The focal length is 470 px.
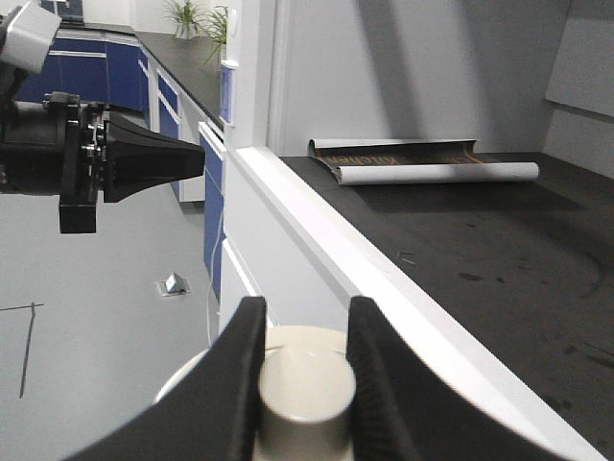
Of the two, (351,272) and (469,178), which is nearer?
(351,272)

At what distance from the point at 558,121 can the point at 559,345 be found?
0.884 meters

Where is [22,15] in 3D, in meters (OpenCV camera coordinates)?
(-0.159, -0.110, 0.262)

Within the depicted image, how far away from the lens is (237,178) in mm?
929

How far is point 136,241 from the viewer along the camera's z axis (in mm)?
2248

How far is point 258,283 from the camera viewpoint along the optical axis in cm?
83.9

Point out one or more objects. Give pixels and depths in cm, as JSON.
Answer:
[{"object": "round knob", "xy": [305, 394], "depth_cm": 10.2}]

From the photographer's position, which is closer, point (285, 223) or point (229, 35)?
point (285, 223)

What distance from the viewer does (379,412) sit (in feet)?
0.271

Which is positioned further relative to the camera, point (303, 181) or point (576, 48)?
point (576, 48)

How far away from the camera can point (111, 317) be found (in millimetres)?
1735

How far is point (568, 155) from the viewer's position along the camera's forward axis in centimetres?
116.6

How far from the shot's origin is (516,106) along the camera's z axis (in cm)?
115.0

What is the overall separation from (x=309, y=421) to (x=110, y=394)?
1.510 meters

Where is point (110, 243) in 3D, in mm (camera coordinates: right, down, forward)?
(-931, 136, 2215)

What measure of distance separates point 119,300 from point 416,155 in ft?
4.408

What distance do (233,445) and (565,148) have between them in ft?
4.215

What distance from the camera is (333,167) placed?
33.78 inches
